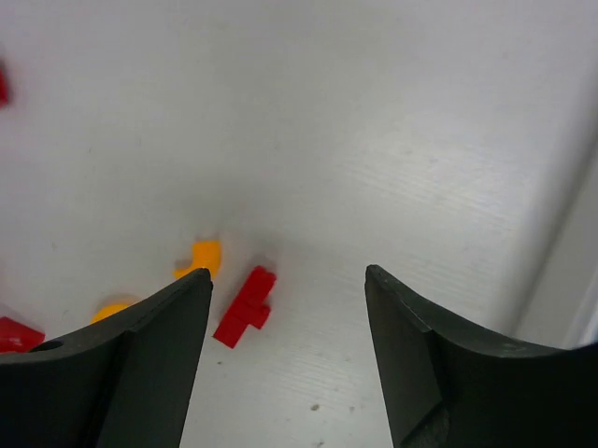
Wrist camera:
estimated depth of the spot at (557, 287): 21.0 cm
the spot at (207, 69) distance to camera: 22.8 cm
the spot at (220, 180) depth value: 23.5 cm
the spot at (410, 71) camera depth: 22.3 cm
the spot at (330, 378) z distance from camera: 24.5 cm
